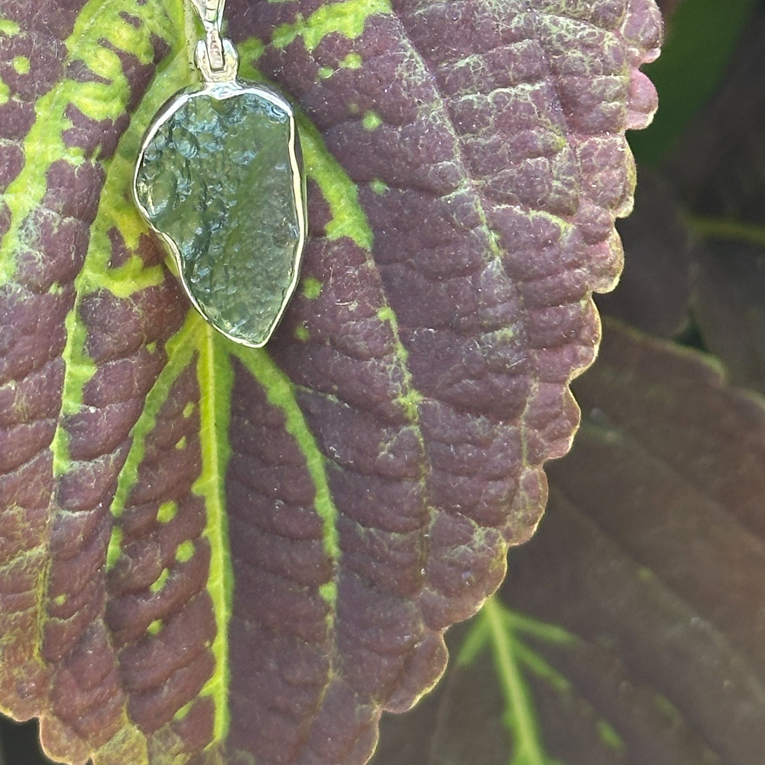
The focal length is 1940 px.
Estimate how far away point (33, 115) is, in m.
0.14
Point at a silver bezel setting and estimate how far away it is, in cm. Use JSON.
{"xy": [298, 190], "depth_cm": 15.1}
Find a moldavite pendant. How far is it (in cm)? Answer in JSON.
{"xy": [226, 183], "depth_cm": 15.6}
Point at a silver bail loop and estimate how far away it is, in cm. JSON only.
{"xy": [211, 17], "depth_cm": 15.2}
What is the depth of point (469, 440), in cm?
14.5
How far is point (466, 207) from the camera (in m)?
0.14
